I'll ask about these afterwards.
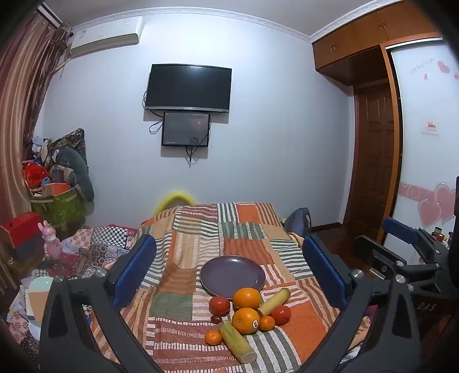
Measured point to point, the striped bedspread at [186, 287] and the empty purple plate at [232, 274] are 148 millimetres apart.
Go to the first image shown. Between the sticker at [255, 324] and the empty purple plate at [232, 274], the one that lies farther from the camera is the empty purple plate.
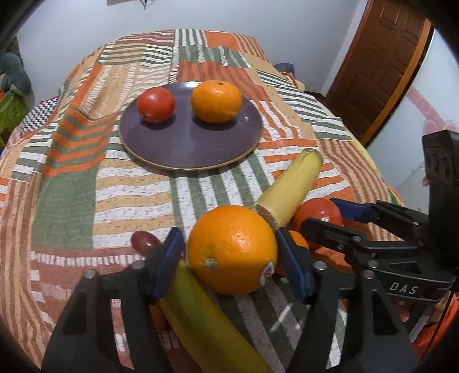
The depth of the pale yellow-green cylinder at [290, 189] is 152 millimetres.
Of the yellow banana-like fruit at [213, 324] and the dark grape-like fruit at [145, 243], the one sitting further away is the dark grape-like fruit.
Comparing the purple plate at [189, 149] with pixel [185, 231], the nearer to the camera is pixel [185, 231].
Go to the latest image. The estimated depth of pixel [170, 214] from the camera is 149 millimetres.
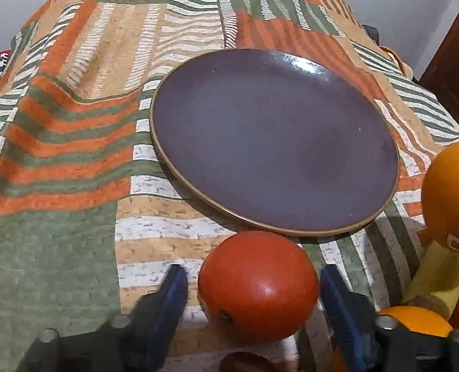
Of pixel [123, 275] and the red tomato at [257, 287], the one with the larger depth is pixel [123, 275].
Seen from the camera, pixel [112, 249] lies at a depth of 127 millimetres.
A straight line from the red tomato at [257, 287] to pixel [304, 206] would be 80 millimetres long.
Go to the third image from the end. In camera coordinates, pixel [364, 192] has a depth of 1728 millimetres.
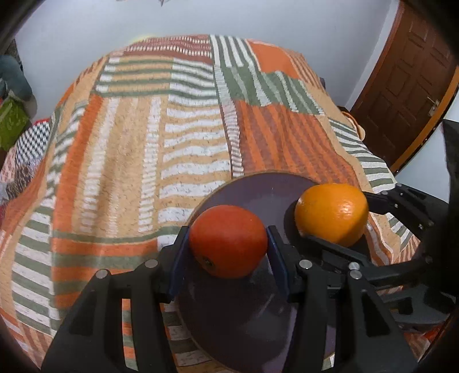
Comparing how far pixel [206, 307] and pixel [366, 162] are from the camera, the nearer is pixel [206, 307].
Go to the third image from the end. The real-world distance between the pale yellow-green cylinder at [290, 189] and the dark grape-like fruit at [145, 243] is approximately 130 millimetres.
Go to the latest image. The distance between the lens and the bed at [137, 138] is 188 millimetres.
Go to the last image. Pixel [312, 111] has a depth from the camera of 293 millimetres.
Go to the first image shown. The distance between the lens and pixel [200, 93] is 1345 millimetres.
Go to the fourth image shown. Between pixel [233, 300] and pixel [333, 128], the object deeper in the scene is pixel [333, 128].
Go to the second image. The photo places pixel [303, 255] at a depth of 84 millimetres.
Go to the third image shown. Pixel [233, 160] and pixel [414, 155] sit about 166 millimetres from each other.
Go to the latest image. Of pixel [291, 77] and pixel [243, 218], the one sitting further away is pixel [291, 77].
